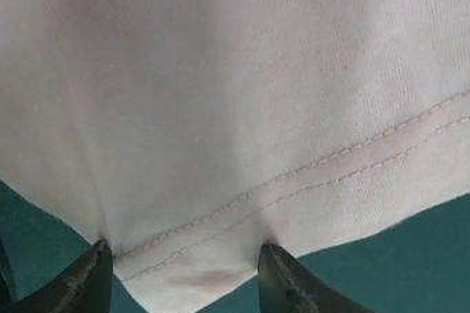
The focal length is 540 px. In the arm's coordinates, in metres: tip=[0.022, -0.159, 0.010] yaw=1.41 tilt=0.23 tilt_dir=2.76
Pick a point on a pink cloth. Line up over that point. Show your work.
Pink cloth: at (208, 58)
Going straight down, the gripper lands at: (187, 259)
Error right in the image ≈ 0.005 m
Error up in the image ≈ 0.058 m
Image right, in the arm's axes = (cos(yaw), sin(yaw)) = (cos(1.41), sin(1.41)) = (0.160, 0.987)
Image up, in the arm's axes = (-sin(yaw), cos(yaw)) = (-0.987, 0.160)
Move = error right · image right + error up · image up = 0.005 · (0.160, 0.987) + 0.058 · (-0.987, 0.160) = (-0.056, 0.014) m
New position = tip + move = (0.022, -0.159) + (-0.056, 0.014) = (-0.034, -0.145) m
Distance to move = √((-0.056)² + 0.014²) = 0.058 m
Lined up before moving (within 0.02 m)? 0.058 ≥ 0.02, so no
